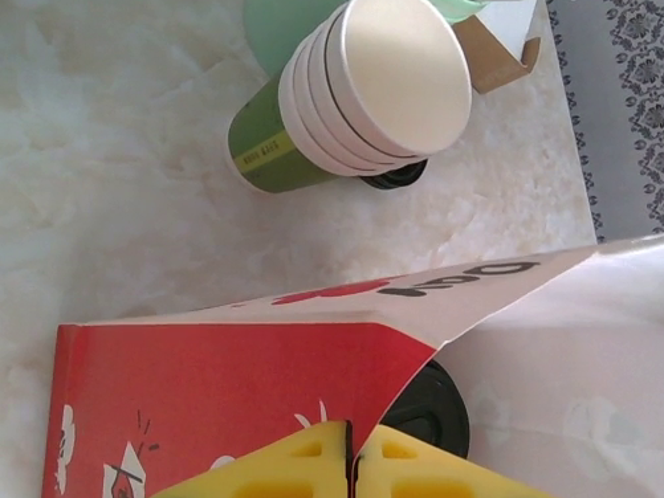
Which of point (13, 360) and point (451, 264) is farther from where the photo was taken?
point (451, 264)

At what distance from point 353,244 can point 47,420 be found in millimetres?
242

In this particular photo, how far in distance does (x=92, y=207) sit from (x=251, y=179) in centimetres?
9.9

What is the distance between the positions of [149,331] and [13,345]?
142 millimetres

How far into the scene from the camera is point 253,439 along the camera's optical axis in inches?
4.81

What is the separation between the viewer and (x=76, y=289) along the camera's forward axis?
29.9 centimetres

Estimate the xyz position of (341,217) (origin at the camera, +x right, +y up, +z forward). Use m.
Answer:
(0.008, 0.025, 0.420)

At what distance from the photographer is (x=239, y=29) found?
0.387 m

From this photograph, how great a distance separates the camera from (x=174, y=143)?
1.133 ft

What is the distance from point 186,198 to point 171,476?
8.71 inches

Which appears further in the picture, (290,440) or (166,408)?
(166,408)

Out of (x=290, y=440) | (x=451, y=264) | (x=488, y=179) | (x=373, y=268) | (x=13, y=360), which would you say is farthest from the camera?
(x=488, y=179)

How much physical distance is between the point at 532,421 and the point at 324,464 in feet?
0.753

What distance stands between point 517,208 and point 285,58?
32.0 centimetres

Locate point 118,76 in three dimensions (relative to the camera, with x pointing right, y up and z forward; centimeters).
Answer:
(-13.3, 10.8, 33.0)

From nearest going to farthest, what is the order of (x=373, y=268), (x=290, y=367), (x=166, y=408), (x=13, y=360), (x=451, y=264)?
(x=290, y=367) < (x=166, y=408) < (x=13, y=360) < (x=373, y=268) < (x=451, y=264)

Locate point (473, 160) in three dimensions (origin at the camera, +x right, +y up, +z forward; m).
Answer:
(0.146, 0.090, 0.533)

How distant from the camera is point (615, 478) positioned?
0.780ft

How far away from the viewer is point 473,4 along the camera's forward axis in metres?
0.300

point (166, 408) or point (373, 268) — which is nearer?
point (166, 408)

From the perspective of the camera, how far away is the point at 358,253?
0.426 m

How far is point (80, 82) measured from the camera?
1.036ft

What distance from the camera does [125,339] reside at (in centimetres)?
20.2
